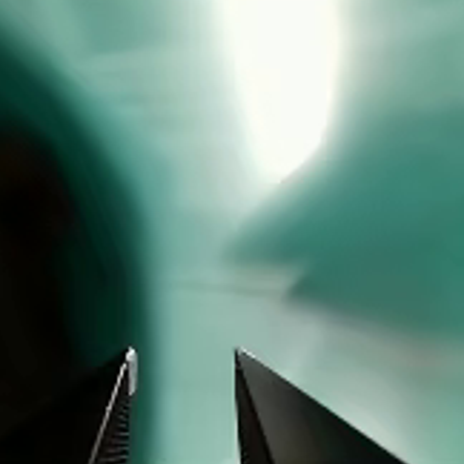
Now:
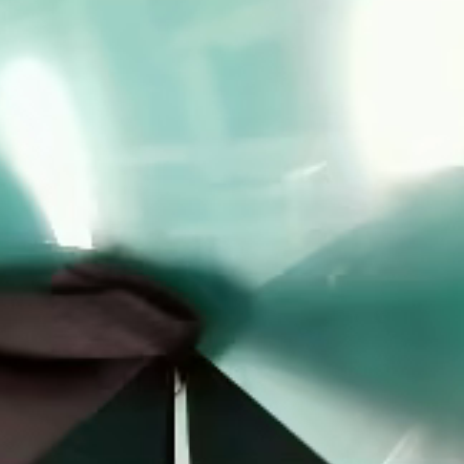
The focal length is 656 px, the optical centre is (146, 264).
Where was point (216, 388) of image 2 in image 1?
on the gripper
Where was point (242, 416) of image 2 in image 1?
on the gripper
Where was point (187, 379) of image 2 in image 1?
on the gripper
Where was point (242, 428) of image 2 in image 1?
on the gripper
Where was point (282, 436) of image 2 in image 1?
on the gripper
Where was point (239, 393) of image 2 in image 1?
on the gripper
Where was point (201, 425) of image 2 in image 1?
on the gripper
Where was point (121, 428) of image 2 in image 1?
on the gripper
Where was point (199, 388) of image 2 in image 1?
on the gripper
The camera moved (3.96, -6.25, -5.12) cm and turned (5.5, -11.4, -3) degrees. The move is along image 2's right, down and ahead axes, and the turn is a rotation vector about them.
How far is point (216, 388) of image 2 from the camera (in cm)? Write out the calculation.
Same point in image 1: it moves with the camera, so can't triangulate
Depth by eye ~ 13.9 cm
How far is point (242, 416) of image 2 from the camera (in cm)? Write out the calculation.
Same point in image 1: it moves with the camera, so can't triangulate
Depth by eye ~ 12.4 cm
